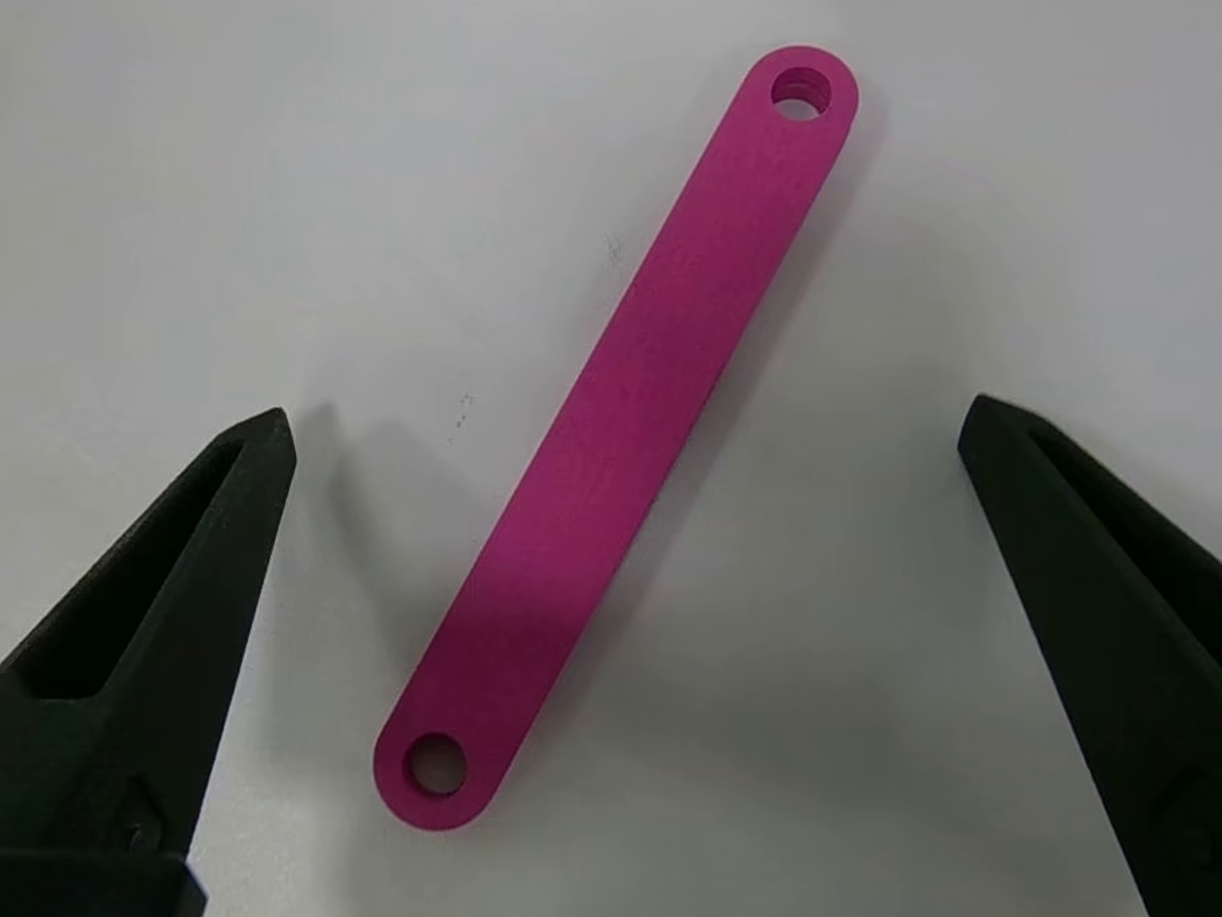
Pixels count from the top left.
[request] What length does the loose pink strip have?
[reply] About 12.9 cm.
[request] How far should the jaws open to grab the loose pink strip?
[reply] About 1.8 cm.
